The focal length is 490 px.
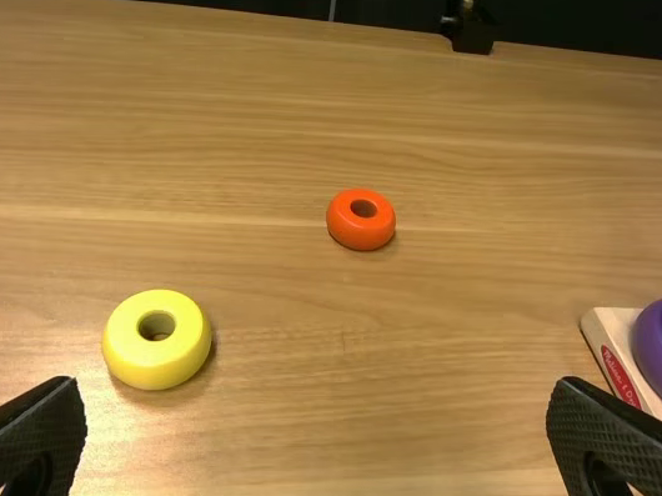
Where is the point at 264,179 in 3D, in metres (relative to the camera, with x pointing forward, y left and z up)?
(0.339, 0.047, 0.048)

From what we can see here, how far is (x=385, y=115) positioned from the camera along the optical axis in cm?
43.1

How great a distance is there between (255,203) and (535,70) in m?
0.411

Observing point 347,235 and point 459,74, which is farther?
point 459,74

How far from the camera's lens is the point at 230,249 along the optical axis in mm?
287

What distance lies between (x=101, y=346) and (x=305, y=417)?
102 millimetres

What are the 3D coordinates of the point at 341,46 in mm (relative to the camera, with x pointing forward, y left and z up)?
(520, -11, 216)

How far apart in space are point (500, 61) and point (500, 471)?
1.575 ft

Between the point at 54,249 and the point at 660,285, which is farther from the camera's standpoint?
the point at 660,285

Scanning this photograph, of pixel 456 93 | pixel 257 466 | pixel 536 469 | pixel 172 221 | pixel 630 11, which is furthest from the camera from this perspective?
pixel 630 11

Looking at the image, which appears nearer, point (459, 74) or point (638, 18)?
point (459, 74)

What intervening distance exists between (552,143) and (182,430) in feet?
1.291

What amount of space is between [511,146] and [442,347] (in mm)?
238

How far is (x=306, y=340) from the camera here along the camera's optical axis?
9.92 inches

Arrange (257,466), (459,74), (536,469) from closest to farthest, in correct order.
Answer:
(257,466) → (536,469) → (459,74)

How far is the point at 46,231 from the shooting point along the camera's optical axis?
271mm

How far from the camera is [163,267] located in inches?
10.55

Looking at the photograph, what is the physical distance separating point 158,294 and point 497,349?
18.0 centimetres

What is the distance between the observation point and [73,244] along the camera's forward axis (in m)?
0.269

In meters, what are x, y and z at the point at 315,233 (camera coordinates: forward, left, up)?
(0.309, 0.010, 0.010)

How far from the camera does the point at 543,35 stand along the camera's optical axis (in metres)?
0.705

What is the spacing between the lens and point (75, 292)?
0.809 ft

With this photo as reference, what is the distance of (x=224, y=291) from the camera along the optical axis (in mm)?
264
